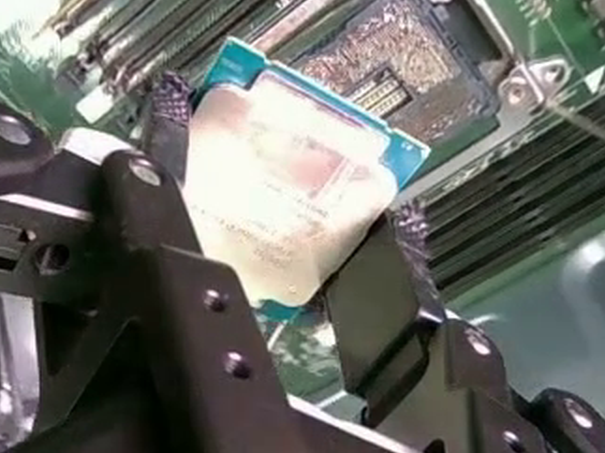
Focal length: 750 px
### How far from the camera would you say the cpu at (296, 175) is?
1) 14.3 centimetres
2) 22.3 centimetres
1

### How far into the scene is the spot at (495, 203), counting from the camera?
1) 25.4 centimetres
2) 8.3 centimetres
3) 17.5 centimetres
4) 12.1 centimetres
1

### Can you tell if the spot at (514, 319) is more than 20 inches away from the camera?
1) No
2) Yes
1

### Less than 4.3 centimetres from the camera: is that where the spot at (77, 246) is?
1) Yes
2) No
2

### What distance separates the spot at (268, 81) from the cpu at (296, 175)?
1.9 centimetres

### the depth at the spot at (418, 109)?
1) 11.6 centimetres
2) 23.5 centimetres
2

